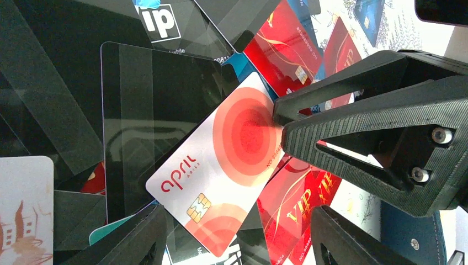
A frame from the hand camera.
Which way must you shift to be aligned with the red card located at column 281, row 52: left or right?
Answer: right
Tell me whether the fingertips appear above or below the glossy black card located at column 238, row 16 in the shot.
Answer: below
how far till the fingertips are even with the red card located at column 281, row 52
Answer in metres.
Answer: 0.085
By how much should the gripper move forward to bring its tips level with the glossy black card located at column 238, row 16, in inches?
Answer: 2.8
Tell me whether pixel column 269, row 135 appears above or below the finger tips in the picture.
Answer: above
